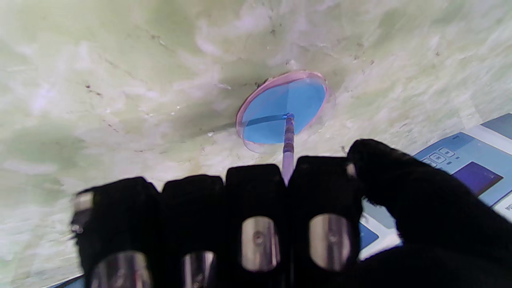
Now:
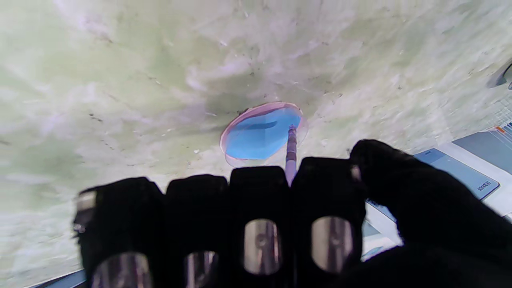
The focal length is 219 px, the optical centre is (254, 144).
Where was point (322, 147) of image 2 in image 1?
[347, 129]
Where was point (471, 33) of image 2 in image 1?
out of view
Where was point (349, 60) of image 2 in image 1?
[385, 14]
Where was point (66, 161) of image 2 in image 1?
[66, 146]
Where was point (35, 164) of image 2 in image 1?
[31, 150]
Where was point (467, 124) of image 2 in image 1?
[502, 102]
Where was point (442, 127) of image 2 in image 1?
[475, 106]
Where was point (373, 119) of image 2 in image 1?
[404, 94]
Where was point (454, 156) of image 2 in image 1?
[485, 140]
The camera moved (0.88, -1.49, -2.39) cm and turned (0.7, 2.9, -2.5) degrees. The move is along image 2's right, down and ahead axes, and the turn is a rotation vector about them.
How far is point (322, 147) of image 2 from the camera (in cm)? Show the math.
In image 1: (347, 129)
Lens distortion: small
With the camera's turn undone = (347, 129) rotated by (-0.7, -2.9, 2.5) degrees = (335, 136)
Parallax in x = 335 - 322 = 13 px
Pixels from centre = 335 - 254 = 81 px
Depth = (focal length · move right - pixels from centre · move ahead) / parallax = (219 · 0.88 - 81 · (-2.39)) / 13 = (192.72 - (-193.59)) / 13 = 386.31 / 13 = 29.7 cm
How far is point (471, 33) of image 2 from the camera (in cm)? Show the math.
In image 1: out of view, so can't triangulate
Depth ≈ 20.8 cm
